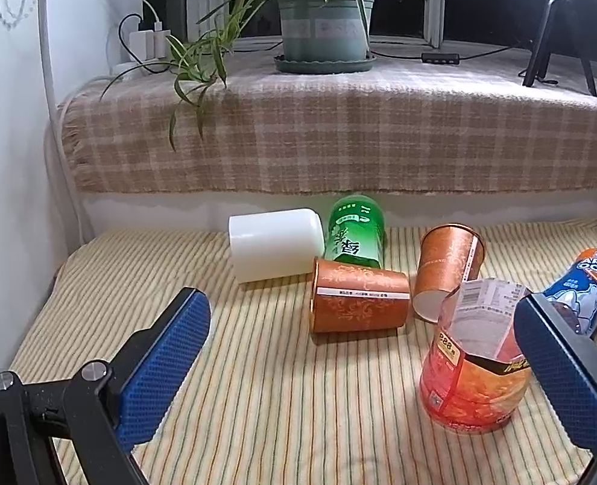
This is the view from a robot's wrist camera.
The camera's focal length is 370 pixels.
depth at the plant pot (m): 0.44
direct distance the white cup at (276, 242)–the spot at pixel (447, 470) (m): 0.27
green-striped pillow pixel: Can't see any green-striped pillow.
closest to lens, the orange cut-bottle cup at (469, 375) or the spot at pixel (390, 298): orange cut-bottle cup at (469, 375)
